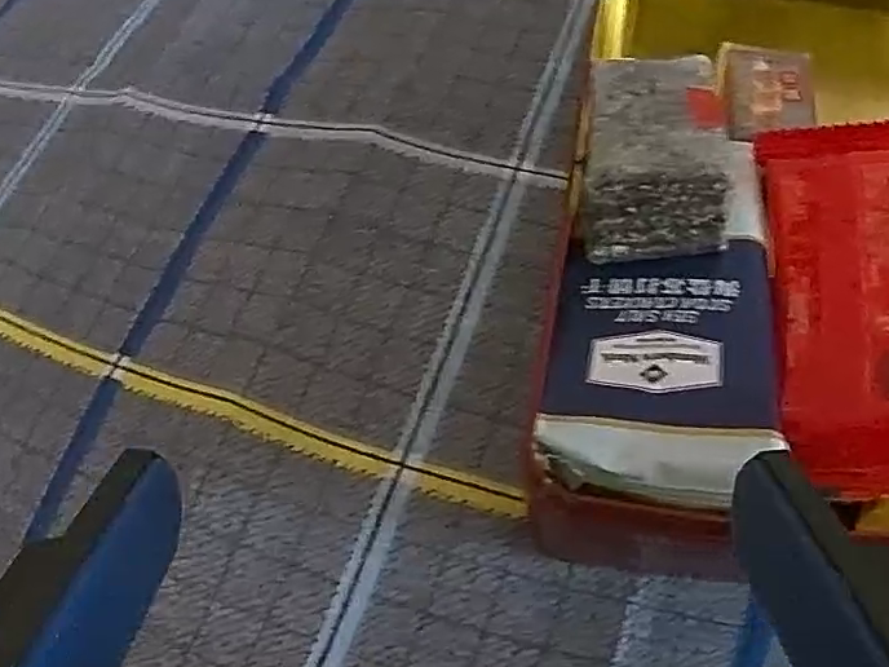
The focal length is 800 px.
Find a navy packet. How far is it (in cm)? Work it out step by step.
Pixel: (653, 362)
Endpoints: (551, 341), (774, 322)
Size in the image = sqrt((774 - 551)**2 + (341 - 322)**2) = 224 px
True size ~ 5.3 cm
Depth = focal length * true size / size in the image = 800 * 5.3 / 224 = 18.9 cm
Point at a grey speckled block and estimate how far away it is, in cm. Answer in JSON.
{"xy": [653, 155], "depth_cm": 18.7}
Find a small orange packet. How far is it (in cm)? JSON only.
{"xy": [770, 88], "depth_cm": 24.8}
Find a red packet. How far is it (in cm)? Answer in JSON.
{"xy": [866, 309], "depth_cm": 16.8}
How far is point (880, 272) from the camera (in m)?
0.173
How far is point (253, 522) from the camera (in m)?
0.209
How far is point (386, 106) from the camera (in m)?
0.295
